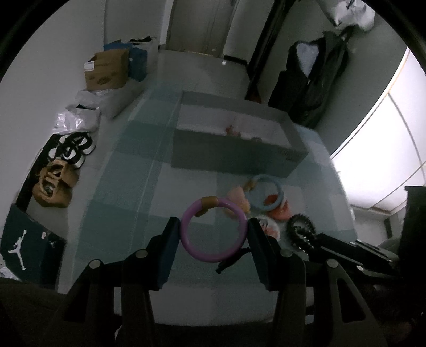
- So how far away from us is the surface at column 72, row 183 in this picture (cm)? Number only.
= 50.5
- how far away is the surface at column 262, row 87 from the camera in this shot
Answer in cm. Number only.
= 103.8
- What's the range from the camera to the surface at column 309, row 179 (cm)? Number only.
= 25.2
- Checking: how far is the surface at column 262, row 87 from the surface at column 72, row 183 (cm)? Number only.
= 131.0
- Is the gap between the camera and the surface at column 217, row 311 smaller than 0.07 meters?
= no
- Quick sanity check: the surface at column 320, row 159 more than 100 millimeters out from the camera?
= yes
